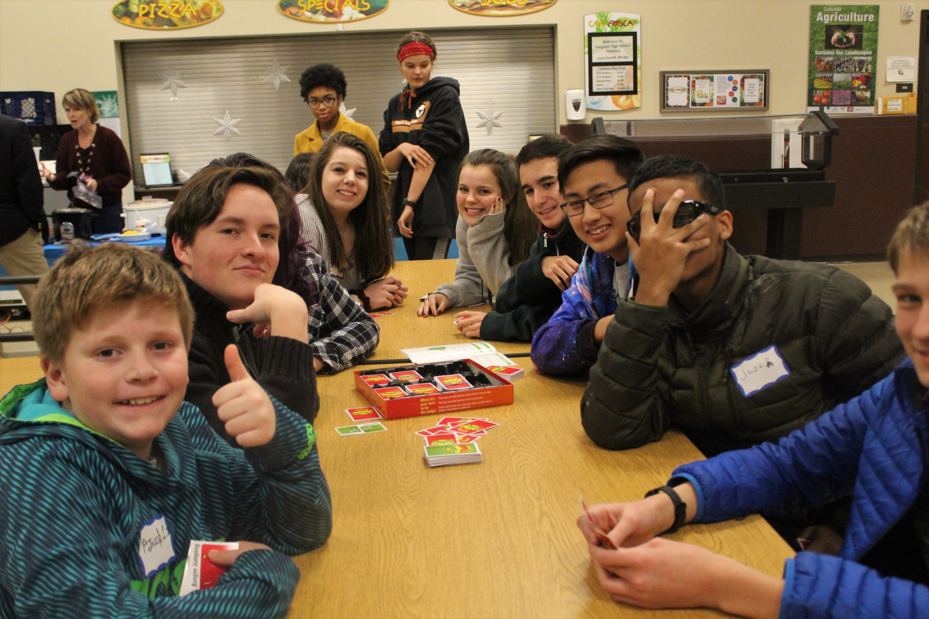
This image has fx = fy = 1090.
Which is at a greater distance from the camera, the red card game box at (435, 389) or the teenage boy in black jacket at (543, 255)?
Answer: teenage boy in black jacket
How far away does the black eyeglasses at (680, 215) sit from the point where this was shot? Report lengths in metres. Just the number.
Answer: 2.136
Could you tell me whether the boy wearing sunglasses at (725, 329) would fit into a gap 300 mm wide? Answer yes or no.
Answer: No
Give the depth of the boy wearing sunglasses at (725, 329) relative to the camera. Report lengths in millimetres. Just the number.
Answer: 2147
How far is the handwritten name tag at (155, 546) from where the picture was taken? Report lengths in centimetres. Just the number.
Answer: 163.1
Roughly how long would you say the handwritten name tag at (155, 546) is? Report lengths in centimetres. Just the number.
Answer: 9.5
